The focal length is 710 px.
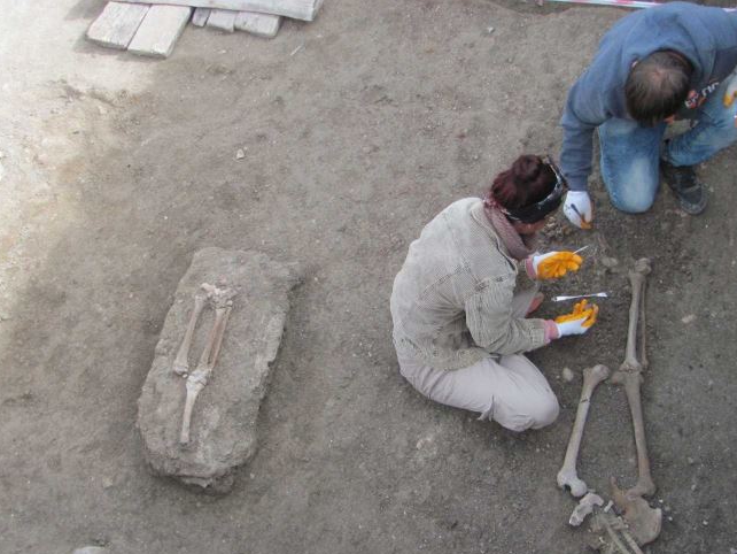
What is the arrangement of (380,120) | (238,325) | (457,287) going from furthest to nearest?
(380,120) > (238,325) > (457,287)

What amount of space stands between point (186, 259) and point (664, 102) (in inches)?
116

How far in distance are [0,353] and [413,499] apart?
2718mm

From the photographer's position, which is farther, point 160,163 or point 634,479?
point 160,163

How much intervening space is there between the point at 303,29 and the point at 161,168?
1676 millimetres

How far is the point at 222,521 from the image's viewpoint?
364 cm

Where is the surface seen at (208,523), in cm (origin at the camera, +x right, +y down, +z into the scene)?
(-83, 127, 363)

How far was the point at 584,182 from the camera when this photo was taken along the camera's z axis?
3851 mm

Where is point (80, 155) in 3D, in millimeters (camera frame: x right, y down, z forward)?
(-2115, -890, 5214)

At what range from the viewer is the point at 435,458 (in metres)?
3.63

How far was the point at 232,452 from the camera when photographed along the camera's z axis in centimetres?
364

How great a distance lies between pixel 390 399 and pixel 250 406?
75 cm

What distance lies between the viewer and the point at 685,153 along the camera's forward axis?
155 inches

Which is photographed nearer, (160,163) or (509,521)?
(509,521)

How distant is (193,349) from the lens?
393 cm

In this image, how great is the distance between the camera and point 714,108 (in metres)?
3.67

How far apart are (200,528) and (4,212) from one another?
280 centimetres

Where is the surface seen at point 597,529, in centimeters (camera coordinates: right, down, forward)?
(107, 118, 332)

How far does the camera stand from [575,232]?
4.22m

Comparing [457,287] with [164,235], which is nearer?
[457,287]

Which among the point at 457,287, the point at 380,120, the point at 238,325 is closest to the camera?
the point at 457,287

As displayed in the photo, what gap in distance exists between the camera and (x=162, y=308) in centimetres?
440

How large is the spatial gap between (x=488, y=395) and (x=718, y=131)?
1840mm
